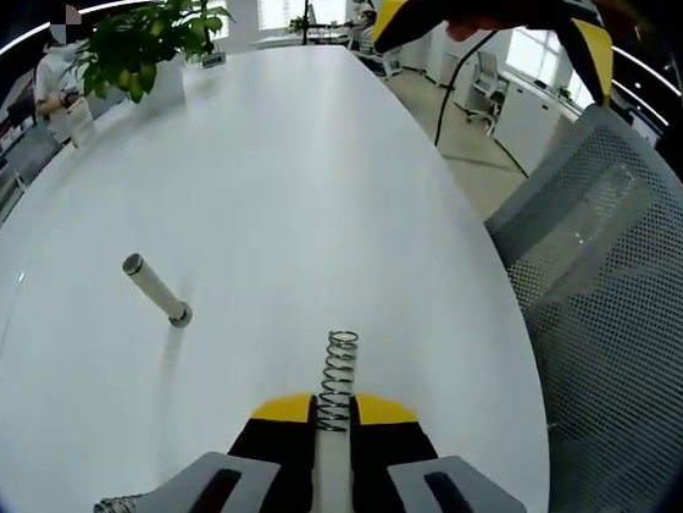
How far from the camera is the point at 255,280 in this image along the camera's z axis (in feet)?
0.512

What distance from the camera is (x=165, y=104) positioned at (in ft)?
1.416

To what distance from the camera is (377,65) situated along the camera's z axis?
204.1 cm

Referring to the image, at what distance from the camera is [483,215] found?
1395mm

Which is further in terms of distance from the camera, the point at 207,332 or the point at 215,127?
the point at 215,127

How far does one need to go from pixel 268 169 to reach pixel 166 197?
0.109m

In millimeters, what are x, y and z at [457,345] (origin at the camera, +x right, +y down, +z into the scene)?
(69, 51, 134)

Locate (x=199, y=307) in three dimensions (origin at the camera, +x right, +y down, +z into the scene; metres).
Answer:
(-0.089, 0.030, 0.141)

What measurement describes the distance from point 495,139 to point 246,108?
8.923 feet

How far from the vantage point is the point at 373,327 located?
0.140 metres

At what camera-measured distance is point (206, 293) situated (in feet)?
0.485

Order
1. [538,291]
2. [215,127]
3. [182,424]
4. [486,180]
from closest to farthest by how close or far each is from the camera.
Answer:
[182,424] → [538,291] → [215,127] → [486,180]

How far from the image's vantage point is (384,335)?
5.40 inches

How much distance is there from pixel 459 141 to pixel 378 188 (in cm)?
232.7

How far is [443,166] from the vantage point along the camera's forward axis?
254mm

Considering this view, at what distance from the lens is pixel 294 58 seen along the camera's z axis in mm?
755

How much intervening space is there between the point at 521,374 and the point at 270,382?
151mm

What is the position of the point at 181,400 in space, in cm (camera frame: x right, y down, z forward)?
(-8.9, 7.7, 10.5)

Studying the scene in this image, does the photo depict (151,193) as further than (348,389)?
Yes

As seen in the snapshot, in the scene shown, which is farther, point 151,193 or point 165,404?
point 151,193

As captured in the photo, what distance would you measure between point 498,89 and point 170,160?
2.971 metres

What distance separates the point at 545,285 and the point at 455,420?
14.3cm

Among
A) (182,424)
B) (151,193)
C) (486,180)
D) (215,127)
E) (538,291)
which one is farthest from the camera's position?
(486,180)
